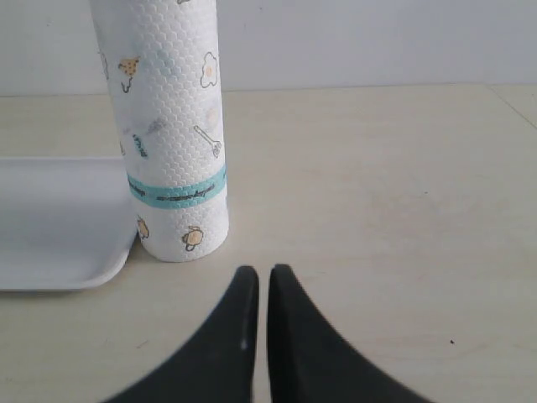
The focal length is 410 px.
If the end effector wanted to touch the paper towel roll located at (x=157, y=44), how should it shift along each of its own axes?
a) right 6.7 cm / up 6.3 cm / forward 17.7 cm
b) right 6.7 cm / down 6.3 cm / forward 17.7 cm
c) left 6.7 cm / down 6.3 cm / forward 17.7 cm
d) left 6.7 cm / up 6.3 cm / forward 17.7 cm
d
